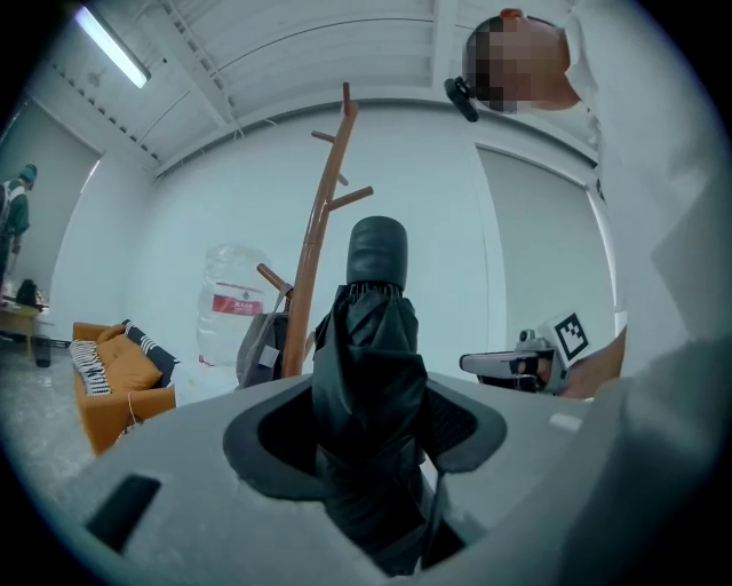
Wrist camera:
The coat stand at 308,266 and point 435,416: distance (centimetres)? 25.9 cm
Which is the more faraway one, point 243,167 or the umbrella at 368,378? point 243,167
